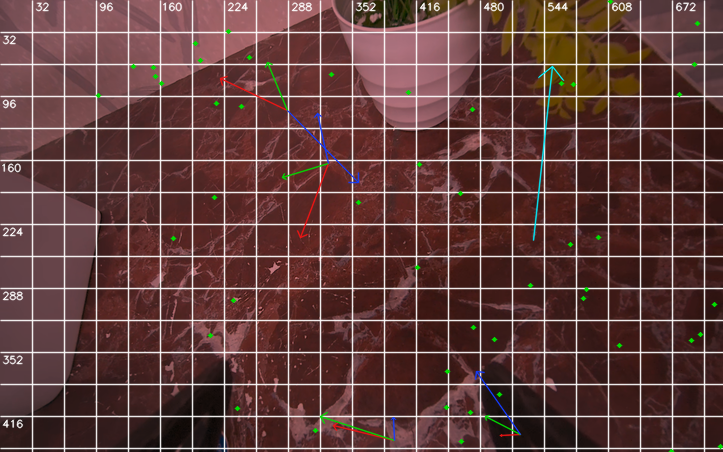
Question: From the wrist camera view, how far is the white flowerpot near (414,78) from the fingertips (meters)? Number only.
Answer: 0.204

